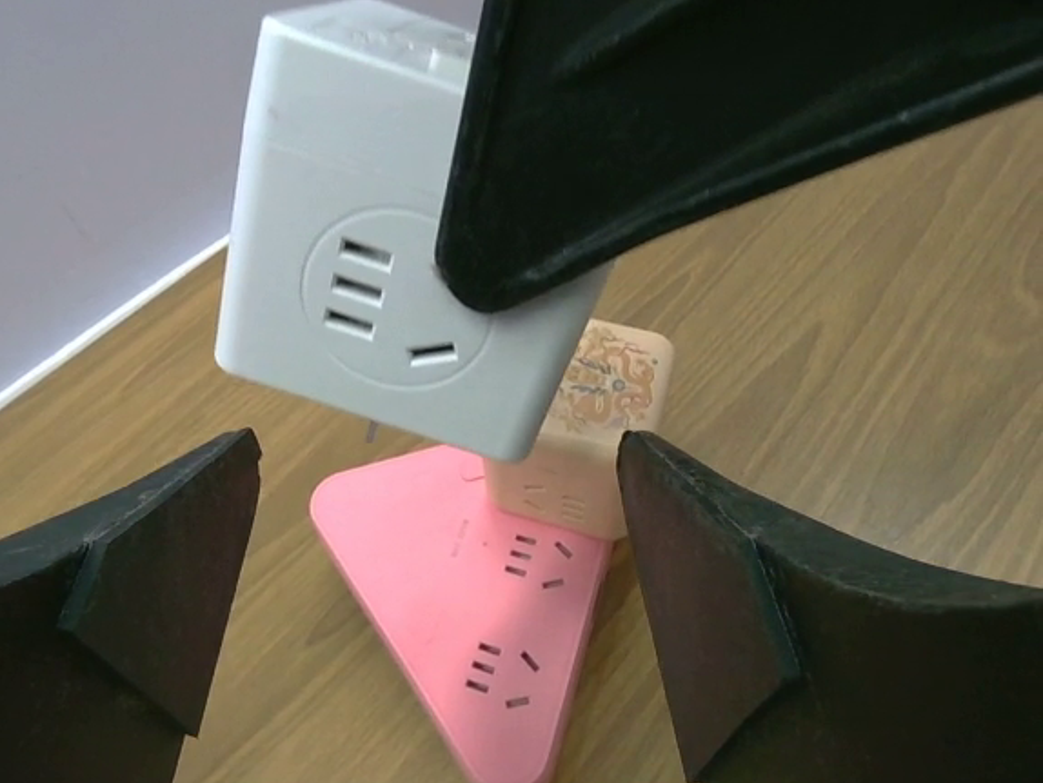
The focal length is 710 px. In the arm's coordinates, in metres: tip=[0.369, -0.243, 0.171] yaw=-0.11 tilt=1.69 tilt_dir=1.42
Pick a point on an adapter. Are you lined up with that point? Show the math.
Adapter: at (342, 318)
Going straight down, the gripper lands at: (438, 443)
Error right in the image ≈ -0.003 m
Error up in the image ≈ -0.006 m, ignoring height (the point only appears above the landing spot because of the viewpoint)
Image right, in the arm's axes = (cos(yaw), sin(yaw)) = (cos(-0.11), sin(-0.11)) = (0.994, -0.110)
Image up, in the arm's axes = (-sin(yaw), cos(yaw)) = (0.110, 0.994)
Move = error right × image right + error up × image up = -0.003 × (0.994, -0.110) + (-0.006) × (0.110, 0.994) = (-0.004, -0.006) m
Target = tip + move = (0.369, -0.243) + (-0.004, -0.006) = (0.365, -0.249) m
Distance to move = √((-0.004)² + (-0.006)²) = 0.007 m
Lined up (within 0.02 m)? 0.007 < 0.02, so yes
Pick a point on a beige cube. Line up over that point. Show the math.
Beige cube: at (613, 391)
Going straight down, the gripper lands at: (438, 443)
Error right in the image ≈ 0.036 m
Error up in the image ≈ 0.062 m
Image right, in the arm's axes = (cos(yaw), sin(yaw)) = (cos(-0.11), sin(-0.11)) = (0.994, -0.110)
Image up, in the arm's axes = (-sin(yaw), cos(yaw)) = (0.110, 0.994)
Move = error right × image right + error up × image up = 0.036 × (0.994, -0.110) + 0.062 × (0.110, 0.994) = (0.043, 0.058) m
Target = tip + move = (0.369, -0.243) + (0.043, 0.058) = (0.412, -0.185) m
Distance to move = √(0.043² + 0.058²) = 0.072 m
Lined up before the move (within 0.02 m)? 0.072 ≥ 0.02, so no
